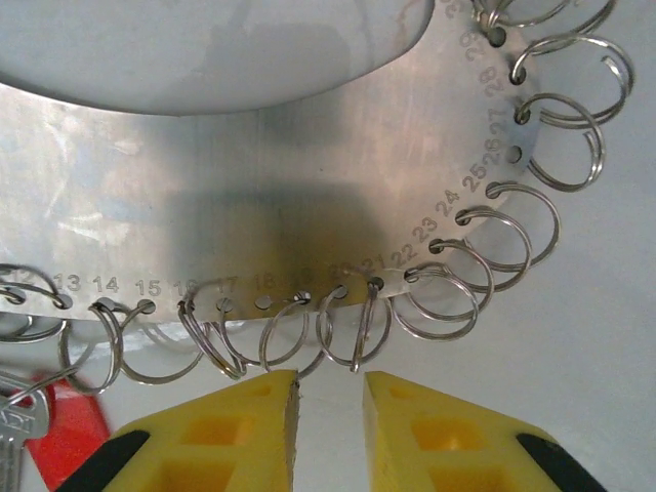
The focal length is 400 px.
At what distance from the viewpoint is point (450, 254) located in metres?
0.101

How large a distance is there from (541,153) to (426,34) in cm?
4.1

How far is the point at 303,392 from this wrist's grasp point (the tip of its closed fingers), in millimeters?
25

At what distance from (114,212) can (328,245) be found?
0.166 feet

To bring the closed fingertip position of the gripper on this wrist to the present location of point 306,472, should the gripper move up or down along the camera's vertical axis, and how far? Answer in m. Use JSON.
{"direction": "down", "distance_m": 0.041}

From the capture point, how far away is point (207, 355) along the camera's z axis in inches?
3.76

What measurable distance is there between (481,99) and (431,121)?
13mm

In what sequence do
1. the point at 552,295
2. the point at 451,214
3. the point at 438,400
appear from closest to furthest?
the point at 438,400 → the point at 451,214 → the point at 552,295

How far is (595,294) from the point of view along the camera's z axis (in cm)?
11.7

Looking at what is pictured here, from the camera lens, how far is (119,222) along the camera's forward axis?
0.307 ft

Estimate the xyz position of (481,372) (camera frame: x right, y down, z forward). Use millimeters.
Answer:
(48, 39, 124)

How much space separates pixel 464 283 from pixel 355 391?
47 millimetres

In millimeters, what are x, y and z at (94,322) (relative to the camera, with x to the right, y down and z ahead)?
(-60, 20, 104)

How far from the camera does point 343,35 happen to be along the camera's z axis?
0.085m

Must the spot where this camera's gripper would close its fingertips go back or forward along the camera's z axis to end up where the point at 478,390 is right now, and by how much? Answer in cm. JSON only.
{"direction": "forward", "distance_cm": 3.2}

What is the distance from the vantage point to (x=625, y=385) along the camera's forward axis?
5.22 inches

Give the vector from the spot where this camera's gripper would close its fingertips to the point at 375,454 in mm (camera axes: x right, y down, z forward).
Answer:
(8, 7, -17)

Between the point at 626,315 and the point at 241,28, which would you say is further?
the point at 626,315

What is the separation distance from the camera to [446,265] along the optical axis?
0.102 meters

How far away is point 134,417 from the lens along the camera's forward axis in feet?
0.382

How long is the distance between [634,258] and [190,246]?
12.2 cm

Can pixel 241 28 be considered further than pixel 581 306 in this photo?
No

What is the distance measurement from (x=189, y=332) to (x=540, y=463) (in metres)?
0.074

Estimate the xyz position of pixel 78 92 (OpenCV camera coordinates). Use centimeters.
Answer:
(-5.2, -3.2, 8.4)

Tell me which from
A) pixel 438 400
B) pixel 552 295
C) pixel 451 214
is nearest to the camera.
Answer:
pixel 438 400

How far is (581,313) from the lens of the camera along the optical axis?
0.391 ft
